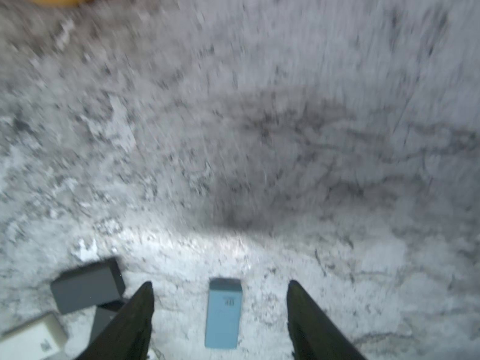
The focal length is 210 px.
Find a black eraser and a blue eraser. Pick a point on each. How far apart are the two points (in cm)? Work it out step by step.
Black eraser: pixel (85, 287), depth: about 14.5 cm
Blue eraser: pixel (226, 292), depth: about 15.0 cm
Gap across the image: about 10.0 cm
Depth gap = 15.0 - 14.5 = 0.5 cm
Distance = sqrt(gap across the image^2 + depth gap^2) = sqrt(10.0^2 + 0.5^2) = 10.0 cm
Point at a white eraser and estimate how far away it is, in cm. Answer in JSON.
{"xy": [38, 339], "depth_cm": 14.9}
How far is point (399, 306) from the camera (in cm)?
17.0
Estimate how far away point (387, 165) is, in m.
0.155
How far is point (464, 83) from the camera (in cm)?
15.1
